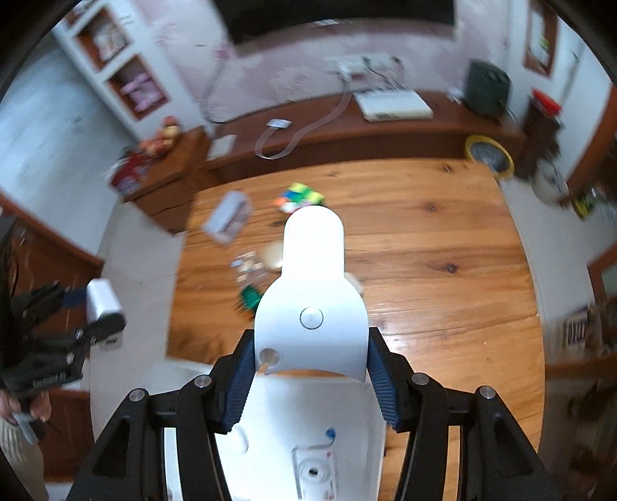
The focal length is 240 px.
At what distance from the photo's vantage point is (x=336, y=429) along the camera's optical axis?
0.853 feet

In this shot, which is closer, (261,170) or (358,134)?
(358,134)

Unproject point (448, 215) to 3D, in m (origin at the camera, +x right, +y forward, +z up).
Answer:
(0.223, 0.336, 0.093)

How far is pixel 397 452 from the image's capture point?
0.23 m

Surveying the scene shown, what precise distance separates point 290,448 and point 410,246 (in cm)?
33.8

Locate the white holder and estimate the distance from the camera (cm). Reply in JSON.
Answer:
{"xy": [312, 285], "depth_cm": 10.2}

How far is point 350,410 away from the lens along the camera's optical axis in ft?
0.88

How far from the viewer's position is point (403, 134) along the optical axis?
0.85m

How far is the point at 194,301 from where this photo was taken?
0.38 metres

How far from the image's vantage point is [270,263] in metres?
0.35

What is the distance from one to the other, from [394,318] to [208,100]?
1374mm

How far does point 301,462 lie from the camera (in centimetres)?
23.4

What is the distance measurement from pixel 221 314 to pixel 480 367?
1.298ft

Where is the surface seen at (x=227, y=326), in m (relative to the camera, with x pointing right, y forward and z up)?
(-0.131, 0.346, -0.084)

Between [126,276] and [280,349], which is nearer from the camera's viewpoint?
[280,349]

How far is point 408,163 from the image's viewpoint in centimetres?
38.9

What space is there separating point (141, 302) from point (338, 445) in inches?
57.69

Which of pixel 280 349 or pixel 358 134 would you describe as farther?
pixel 358 134
